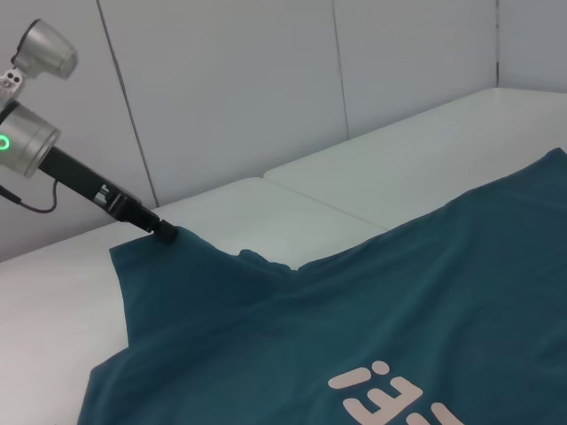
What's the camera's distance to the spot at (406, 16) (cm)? It's 102.5 cm away.
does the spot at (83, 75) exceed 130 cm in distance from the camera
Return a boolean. False
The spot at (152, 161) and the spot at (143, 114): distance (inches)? About 3.1 in apart.
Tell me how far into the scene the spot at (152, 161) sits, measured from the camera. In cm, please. 88.2 cm from the camera.
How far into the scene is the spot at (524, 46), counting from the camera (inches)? Around 43.1 in.
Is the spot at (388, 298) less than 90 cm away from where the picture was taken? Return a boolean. True
